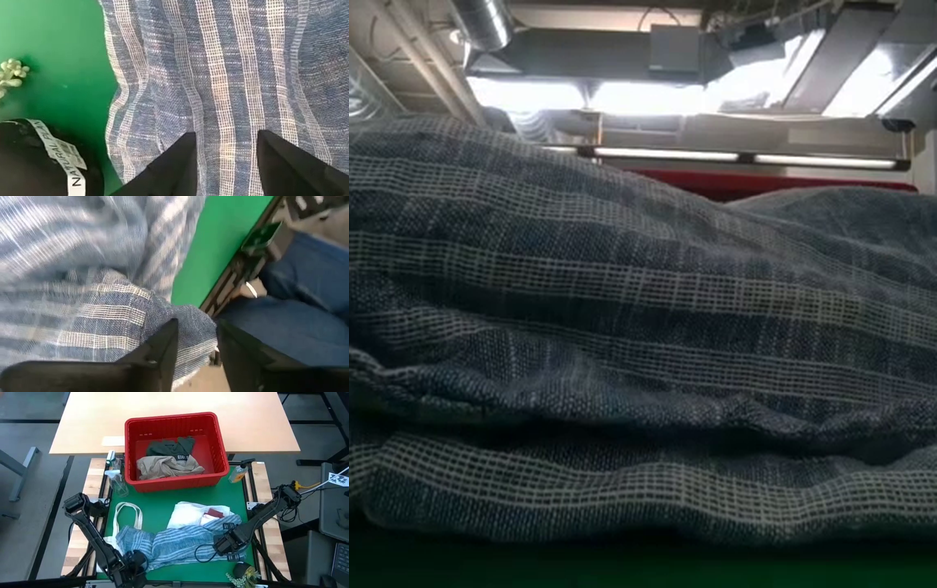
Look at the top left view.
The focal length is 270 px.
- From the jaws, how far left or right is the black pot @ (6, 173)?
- left 0.11 metres
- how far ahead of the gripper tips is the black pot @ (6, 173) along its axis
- 0.02 metres
